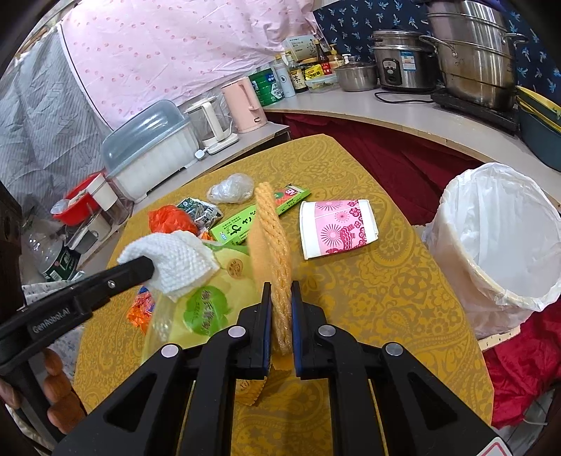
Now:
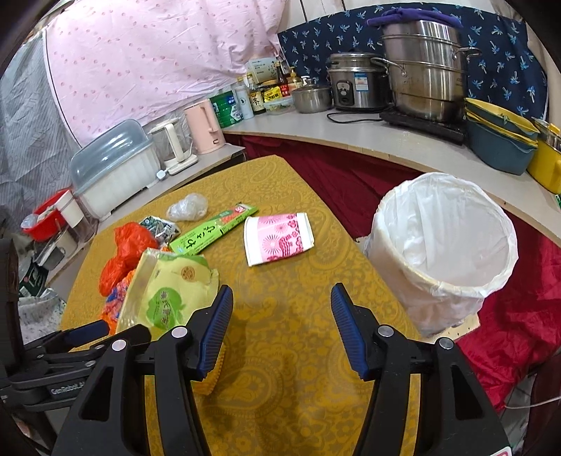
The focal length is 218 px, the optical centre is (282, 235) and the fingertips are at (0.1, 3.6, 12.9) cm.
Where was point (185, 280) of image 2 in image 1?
[232, 276]
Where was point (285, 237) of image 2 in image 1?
[346, 227]
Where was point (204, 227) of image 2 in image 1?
[251, 211]
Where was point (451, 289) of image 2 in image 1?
[514, 299]
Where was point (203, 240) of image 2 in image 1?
[249, 225]
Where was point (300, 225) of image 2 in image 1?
[363, 213]
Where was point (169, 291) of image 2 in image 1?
[212, 290]
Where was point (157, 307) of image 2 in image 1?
[197, 309]
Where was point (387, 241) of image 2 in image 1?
[455, 238]
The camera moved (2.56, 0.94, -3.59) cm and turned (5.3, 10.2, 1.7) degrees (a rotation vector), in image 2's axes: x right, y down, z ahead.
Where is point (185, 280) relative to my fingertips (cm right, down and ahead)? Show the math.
In image 1: (232, 276)
Lens distortion: too large to triangulate
Estimated depth: about 20.3 cm
Right of the camera: about -9.8 cm
Down from the camera: about 4.5 cm
From the fingertips = (right, down, depth) - fingertips = (-9.8, 4.5, 20.3) - (0.1, 3.6, 12.9) = (-9.9, 0.9, 7.4) cm
Would closing now pinch that exact spot? no
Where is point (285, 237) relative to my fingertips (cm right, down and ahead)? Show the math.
In image 1: (346, 227)
Lens distortion: too large to triangulate
Estimated depth: about 28.3 cm
Right of the camera = (x - centre x) * depth / focal length = (285 - 282) * 28.3 / 218 = 0.4 cm
Down from the camera = (y - centre y) * depth / focal length = (237 - 235) * 28.3 / 218 = 0.3 cm
From the fingertips = (right, down, depth) - fingertips = (0.4, 0.3, 28.3) - (0.1, 3.6, 12.9) = (0.3, -3.3, 15.4) cm
Would closing now pinch that exact spot? no
